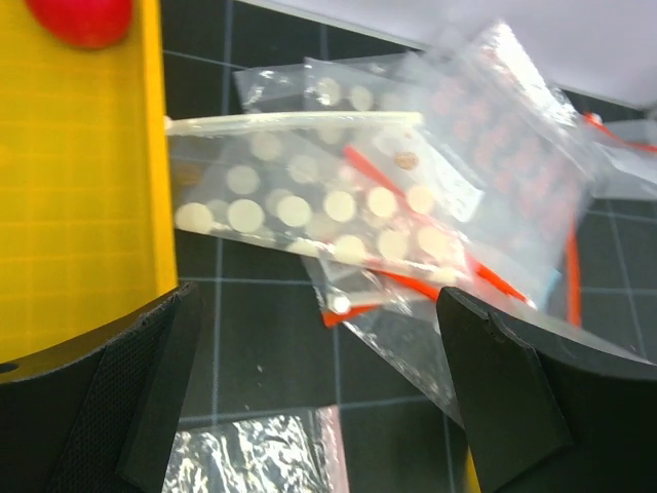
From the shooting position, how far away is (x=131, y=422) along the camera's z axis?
0.096 meters

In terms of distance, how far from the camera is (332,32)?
0.459 m

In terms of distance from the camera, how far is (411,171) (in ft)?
1.298

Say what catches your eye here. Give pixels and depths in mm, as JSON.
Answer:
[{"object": "white-dotted bag", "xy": [308, 211], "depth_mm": 351}, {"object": "red ball", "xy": [82, 15], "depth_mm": 303}]

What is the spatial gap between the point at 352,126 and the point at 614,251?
401mm

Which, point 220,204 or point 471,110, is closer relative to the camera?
point 220,204

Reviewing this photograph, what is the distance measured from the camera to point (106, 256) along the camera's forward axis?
1.008 feet

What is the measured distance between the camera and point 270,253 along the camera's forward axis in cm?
35.9

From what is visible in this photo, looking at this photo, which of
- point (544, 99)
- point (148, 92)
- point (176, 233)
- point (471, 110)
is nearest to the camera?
point (148, 92)

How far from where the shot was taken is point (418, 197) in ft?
1.267

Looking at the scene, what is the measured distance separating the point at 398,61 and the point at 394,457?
0.410 metres

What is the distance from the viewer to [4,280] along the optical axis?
0.916 ft

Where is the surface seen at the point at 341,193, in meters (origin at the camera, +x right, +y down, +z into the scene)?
(0.011, -0.050, 0.365)

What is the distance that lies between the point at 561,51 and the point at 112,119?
575 millimetres

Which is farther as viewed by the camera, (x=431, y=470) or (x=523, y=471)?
(x=431, y=470)

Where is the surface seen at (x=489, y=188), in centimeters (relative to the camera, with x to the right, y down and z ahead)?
(18.4, -6.9, 46.4)

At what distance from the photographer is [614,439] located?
0.061m

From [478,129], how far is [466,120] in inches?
0.77
